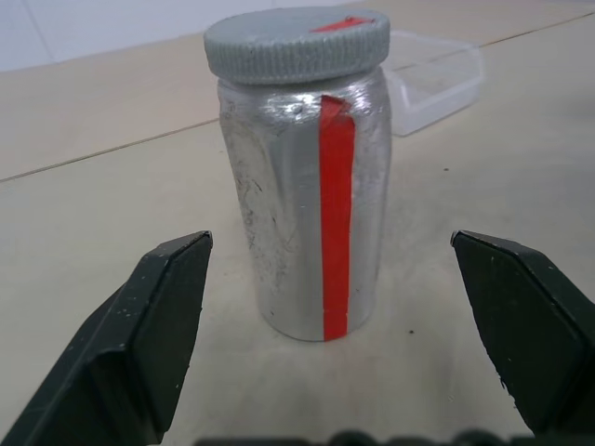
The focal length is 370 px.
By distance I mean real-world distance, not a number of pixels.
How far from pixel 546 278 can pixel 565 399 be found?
0.021 metres

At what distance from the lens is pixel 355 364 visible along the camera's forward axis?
13.2 cm

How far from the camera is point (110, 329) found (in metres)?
0.060

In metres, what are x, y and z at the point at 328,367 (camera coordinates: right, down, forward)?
(0.011, 0.051, 0.132)

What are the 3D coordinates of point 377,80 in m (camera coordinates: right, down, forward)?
(0.020, -0.037, 0.092)

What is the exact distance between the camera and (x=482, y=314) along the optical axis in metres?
0.089

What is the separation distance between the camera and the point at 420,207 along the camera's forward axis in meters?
0.201

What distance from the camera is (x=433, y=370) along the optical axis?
0.416 feet

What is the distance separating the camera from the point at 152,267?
2.89 inches

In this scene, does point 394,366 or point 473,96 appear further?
point 473,96

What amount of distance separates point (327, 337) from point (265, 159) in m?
0.074

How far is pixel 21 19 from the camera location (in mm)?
491

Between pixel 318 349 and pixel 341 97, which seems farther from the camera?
pixel 318 349

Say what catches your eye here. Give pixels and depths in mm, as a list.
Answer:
- grey lid (297, 42): 78 mm
- jar (307, 186): 97 mm

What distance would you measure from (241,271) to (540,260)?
12.2cm

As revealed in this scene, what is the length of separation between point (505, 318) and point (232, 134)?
0.265 ft

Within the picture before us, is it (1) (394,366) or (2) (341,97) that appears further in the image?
(1) (394,366)

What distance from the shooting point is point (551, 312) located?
66mm
